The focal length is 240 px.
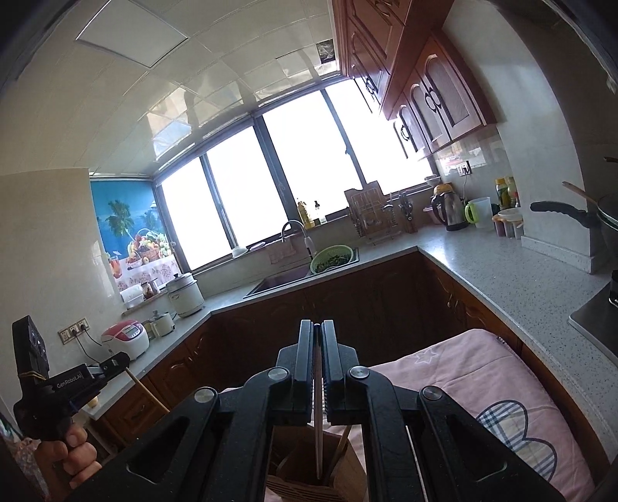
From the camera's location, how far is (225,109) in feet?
5.068

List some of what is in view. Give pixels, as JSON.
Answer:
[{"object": "metal utensil", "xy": [318, 433]}]

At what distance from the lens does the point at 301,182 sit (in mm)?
1820

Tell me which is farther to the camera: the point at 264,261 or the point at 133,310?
the point at 264,261

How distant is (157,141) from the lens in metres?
1.457

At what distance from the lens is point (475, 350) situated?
0.388 m

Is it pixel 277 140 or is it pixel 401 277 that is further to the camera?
pixel 277 140

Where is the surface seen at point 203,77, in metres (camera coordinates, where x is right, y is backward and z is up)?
(-0.698, -1.033, 1.183)

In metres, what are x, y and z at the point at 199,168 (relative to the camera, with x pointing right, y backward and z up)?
(-1.075, -1.933, 0.911)

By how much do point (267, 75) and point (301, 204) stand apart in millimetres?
1050

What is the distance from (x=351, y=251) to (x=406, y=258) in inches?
15.52

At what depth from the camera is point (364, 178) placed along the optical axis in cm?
171.8

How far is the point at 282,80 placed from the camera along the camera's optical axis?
4.682 ft

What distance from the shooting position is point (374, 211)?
4.928 ft

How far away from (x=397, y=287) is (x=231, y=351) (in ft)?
3.832

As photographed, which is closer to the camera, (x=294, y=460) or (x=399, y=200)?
(x=294, y=460)

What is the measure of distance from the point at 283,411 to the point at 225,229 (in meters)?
2.119

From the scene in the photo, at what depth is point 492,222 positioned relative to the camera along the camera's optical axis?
863 mm
